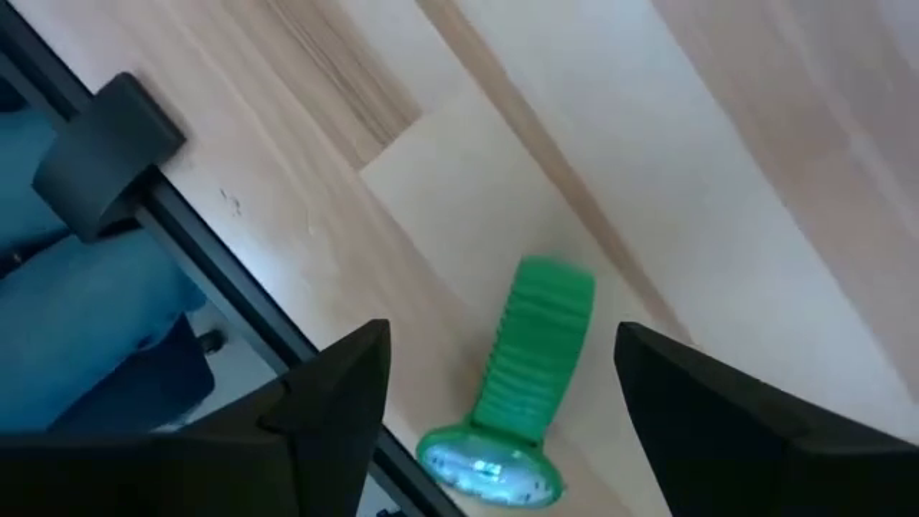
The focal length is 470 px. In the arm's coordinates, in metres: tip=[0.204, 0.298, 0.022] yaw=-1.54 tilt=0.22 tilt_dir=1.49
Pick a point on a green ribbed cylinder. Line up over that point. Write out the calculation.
Green ribbed cylinder: pixel (530, 358)
Spot straight below the gripper: (509, 328)
Error right in the image ≈ 0.006 m
Error up in the image ≈ -0.007 m
Image right, in the arm's axes = (cos(yaw), sin(yaw)) = (cos(-1.54), sin(-1.54)) = (0.031, -1.000)
Image up, in the arm's axes = (-sin(yaw), cos(yaw)) = (1.000, 0.031)
Move = error right * image right + error up * image up = 0.006 * (0.031, -1.000) + (-0.007) * (1.000, 0.031) = (-0.007, -0.006) m
Target = tip + move = (0.204, 0.298) + (-0.007, -0.006) = (0.197, 0.292) m
Length of the move = sqrt((-0.007)^2 + (-0.006)^2) = 0.009 m
Lined up before the move (within 0.02 m)? 0.009 < 0.02, so yes
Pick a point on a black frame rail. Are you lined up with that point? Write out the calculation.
Black frame rail: pixel (171, 216)
Spot straight below the gripper: (509, 328)
Error right in the image ≈ -0.117 m
Error up in the image ≈ 0.017 m
Image right, in the arm's axes = (cos(yaw), sin(yaw)) = (cos(-1.54), sin(-1.54)) = (0.031, -1.000)
Image up, in the arm's axes = (-sin(yaw), cos(yaw)) = (1.000, 0.031)
Move = error right * image right + error up * image up = -0.117 * (0.031, -1.000) + 0.017 * (1.000, 0.031) = (0.013, 0.118) m
Target = tip + move = (0.204, 0.298) + (0.013, 0.118) = (0.217, 0.416) m
Length of the move = sqrt(0.013^2 + 0.118^2) = 0.119 m
Lined up (within 0.02 m)? 0.119 >= 0.02, so no
